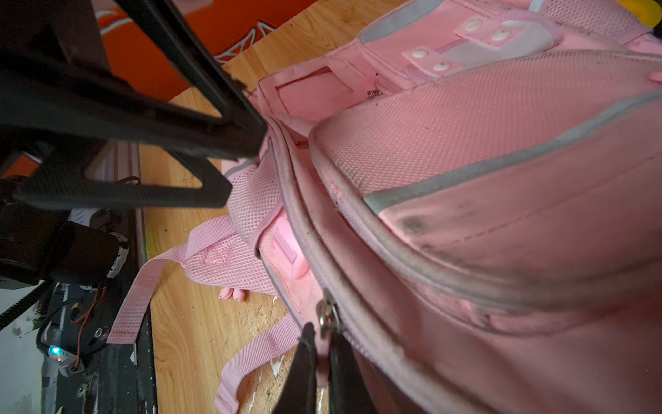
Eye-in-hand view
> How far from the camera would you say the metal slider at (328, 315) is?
about 0.09 m
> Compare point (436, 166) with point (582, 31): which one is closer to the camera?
point (436, 166)
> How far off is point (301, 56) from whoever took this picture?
about 0.40 m
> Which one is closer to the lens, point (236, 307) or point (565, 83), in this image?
point (565, 83)
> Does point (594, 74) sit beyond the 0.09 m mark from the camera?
yes
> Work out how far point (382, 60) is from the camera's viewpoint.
about 0.25 m
